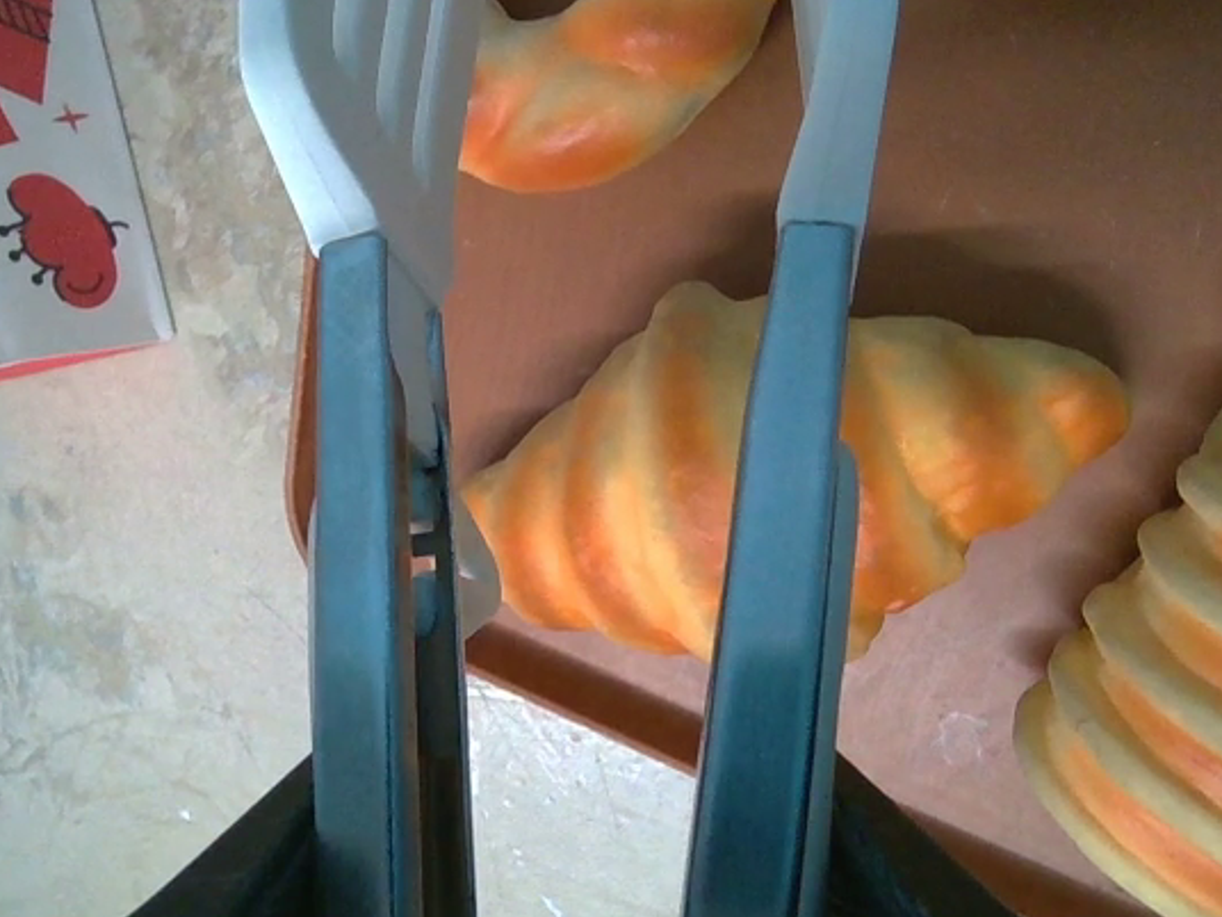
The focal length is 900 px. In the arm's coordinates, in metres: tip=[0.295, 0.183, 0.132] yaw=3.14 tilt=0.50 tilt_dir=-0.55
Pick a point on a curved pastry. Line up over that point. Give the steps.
Curved pastry: at (616, 33)
Going straight down, the gripper lands at: (572, 776)
Offset right in the picture ~ -0.034 m (measured in the arm's xy plane; from this camera angle, the point appears right of the landing spot)
Offset up in the picture ~ 0.097 m
Picture right, in the arm's axes = (cos(yaw), sin(yaw)) = (cos(3.14), sin(3.14)) = (-1.000, 0.002)
Picture up, in the arm's axes = (-sin(yaw), cos(yaw)) = (-0.002, -1.000)
Move = offset right * picture right + offset up * picture up = -0.034 * (-1.000, 0.002) + 0.097 * (-0.002, -1.000) = (0.034, -0.097) m
New position = tip + move = (0.295, 0.183) + (0.034, -0.097) = (0.329, 0.086) m
Length of the move = sqrt(0.034**2 + (-0.097)**2) = 0.103 m
Lined up before the move (within 0.02 m)? 0.103 >= 0.02, so no
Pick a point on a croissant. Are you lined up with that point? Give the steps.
Croissant: at (628, 502)
Going straight down, the gripper lands at: (572, 776)
Offset right in the picture ~ -0.023 m (measured in the arm's xy plane; from this camera angle, the point appears right of the landing spot)
Offset up in the picture ~ 0.010 m
Picture right, in the arm's axes = (cos(yaw), sin(yaw)) = (cos(3.14), sin(3.14)) = (-1.000, 0.002)
Picture up, in the arm's axes = (-sin(yaw), cos(yaw)) = (-0.002, -1.000)
Move = offset right * picture right + offset up * picture up = -0.023 * (-1.000, 0.002) + 0.010 * (-0.002, -1.000) = (0.023, -0.010) m
New position = tip + move = (0.295, 0.183) + (0.023, -0.010) = (0.318, 0.173) m
Length of the move = sqrt(0.023**2 + (-0.010)**2) = 0.025 m
Lined up (within 0.02 m)? 0.025 >= 0.02, so no
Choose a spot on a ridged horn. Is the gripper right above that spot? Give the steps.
Ridged horn: at (1175, 685)
Going straight down, the gripper lands at: (572, 776)
Offset right in the picture ~ 0.068 m
Offset up in the picture ~ -0.015 m (measured in the arm's xy plane; from this camera angle, the point appears above the landing spot)
Picture right, in the arm's axes = (cos(yaw), sin(yaw)) = (cos(3.14), sin(3.14)) = (-1.000, 0.002)
Picture up, in the arm's axes = (-sin(yaw), cos(yaw)) = (-0.002, -1.000)
Move = offset right * picture right + offset up * picture up = 0.068 * (-1.000, 0.002) + (-0.015) * (-0.002, -1.000) = (-0.068, 0.015) m
New position = tip + move = (0.295, 0.183) + (-0.068, 0.015) = (0.227, 0.198) m
Length of the move = sqrt((-0.068)**2 + 0.015**2) = 0.070 m
Lined up (within 0.02 m)? 0.070 >= 0.02, so no
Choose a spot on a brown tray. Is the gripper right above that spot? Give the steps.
Brown tray: at (1015, 204)
Going straight down, the gripper lands at: (572, 776)
Offset right in the picture ~ 0.038 m
Offset up in the picture ~ 0.063 m
Picture right, in the arm's axes = (cos(yaw), sin(yaw)) = (cos(3.14), sin(3.14)) = (-1.000, 0.002)
Picture up, in the arm's axes = (-sin(yaw), cos(yaw)) = (-0.002, -1.000)
Move = offset right * picture right + offset up * picture up = 0.038 * (-1.000, 0.002) + 0.063 * (-0.002, -1.000) = (-0.038, -0.063) m
New position = tip + move = (0.295, 0.183) + (-0.038, -0.063) = (0.257, 0.120) m
Length of the move = sqrt((-0.038)**2 + (-0.063)**2) = 0.074 m
Lined up (within 0.02 m)? 0.074 >= 0.02, so no
